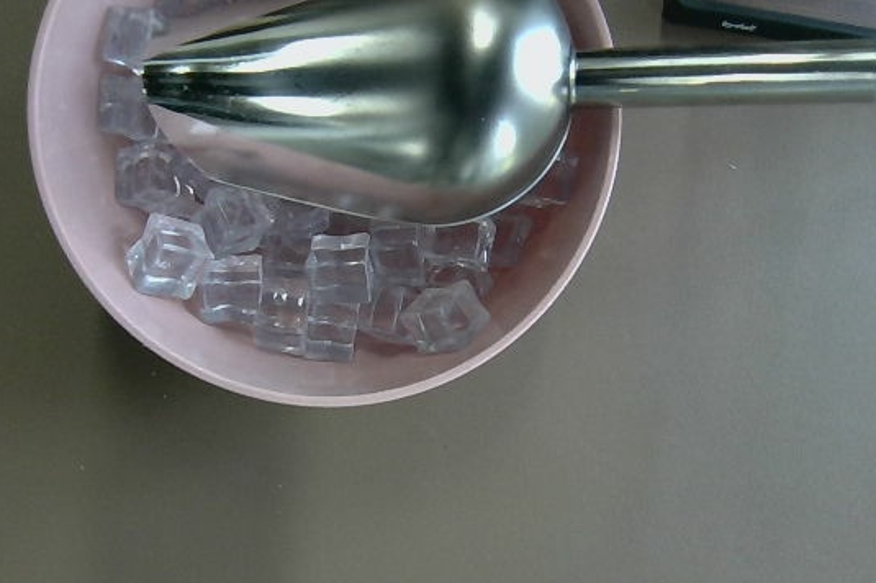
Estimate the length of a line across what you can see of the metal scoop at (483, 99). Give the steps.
Actual size ≈ 23.8 cm
Endpoints: (149, 99), (873, 99)
Apparent size = 873 - 149 = 724 px
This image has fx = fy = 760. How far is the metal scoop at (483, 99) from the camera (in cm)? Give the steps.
Depth = focal length * actual size / apparent size = 760 * 23.8 / 724 = 25.0 cm
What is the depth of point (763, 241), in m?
0.360
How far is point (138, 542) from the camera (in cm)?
34.8
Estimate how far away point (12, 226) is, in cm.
34.5
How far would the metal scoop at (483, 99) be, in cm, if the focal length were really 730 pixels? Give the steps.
Depth = focal length * actual size / apparent size = 730 * 23.8 / 724 = 24.0 cm
